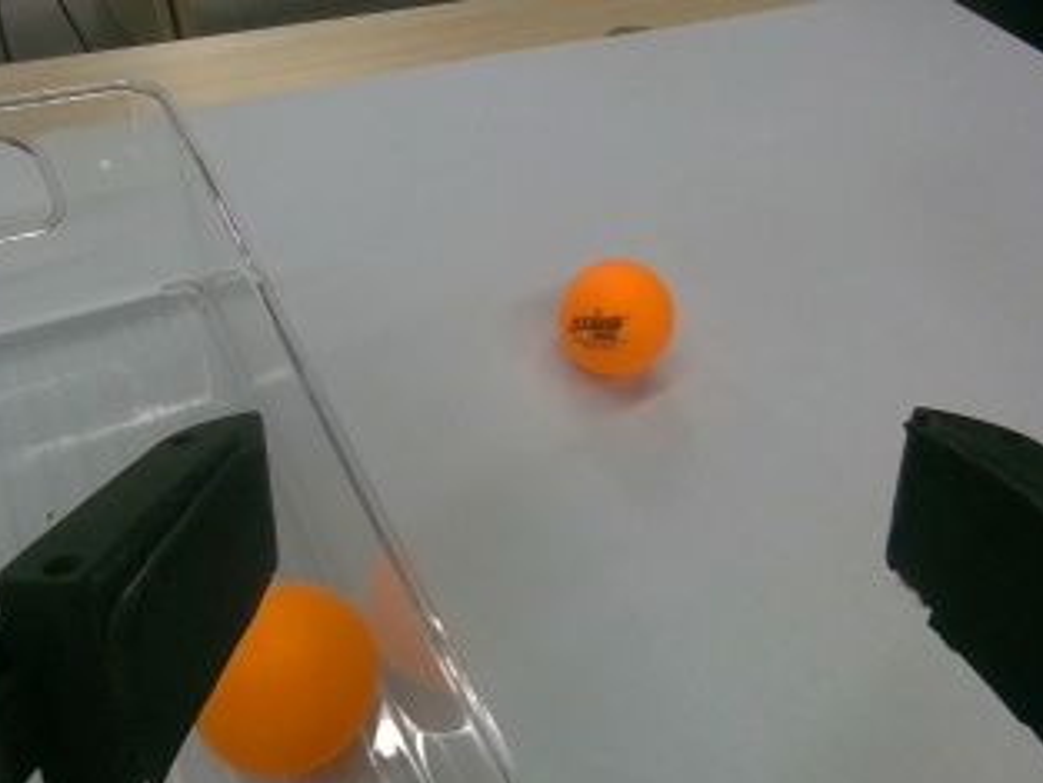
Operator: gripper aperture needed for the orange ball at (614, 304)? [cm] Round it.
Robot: 4
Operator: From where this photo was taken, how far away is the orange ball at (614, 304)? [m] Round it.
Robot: 0.23
